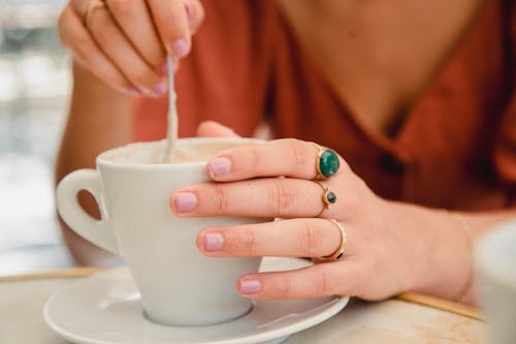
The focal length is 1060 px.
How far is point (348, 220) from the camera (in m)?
0.554
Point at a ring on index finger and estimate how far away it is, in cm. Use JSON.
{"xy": [325, 163], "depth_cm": 53.8}
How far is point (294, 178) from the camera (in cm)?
53.3
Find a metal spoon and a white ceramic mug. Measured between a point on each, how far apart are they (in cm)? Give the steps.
Metal spoon: pixel (170, 113), depth ≈ 57.7 cm
White ceramic mug: pixel (160, 230), depth ≈ 52.6 cm
Gap across the image ≈ 6.1 cm
Depth gap = 57.7 - 52.6 = 5.1 cm
Straight-line distance = sqrt(gap across the image^2 + depth gap^2) = sqrt(6.1^2 + 5.1^2) = 8.0 cm
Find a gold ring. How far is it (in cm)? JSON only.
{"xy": [339, 249], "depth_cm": 54.7}
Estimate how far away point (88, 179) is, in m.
0.572
